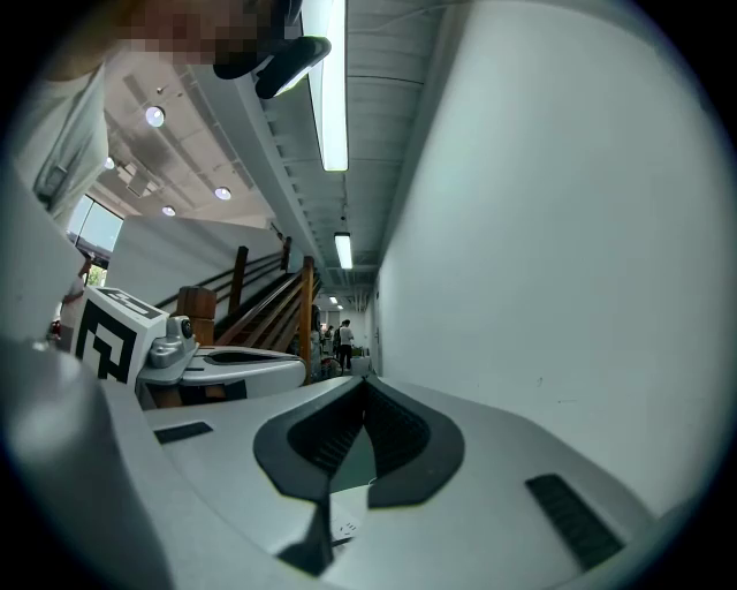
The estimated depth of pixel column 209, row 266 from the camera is 210.1 cm.
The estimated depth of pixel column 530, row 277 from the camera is 31.1 cm.
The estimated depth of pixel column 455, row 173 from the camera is 58.6 cm.
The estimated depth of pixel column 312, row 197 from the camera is 176.2 cm.
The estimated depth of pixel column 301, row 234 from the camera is 216.0 cm.
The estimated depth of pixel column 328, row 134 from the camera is 81.5 cm.
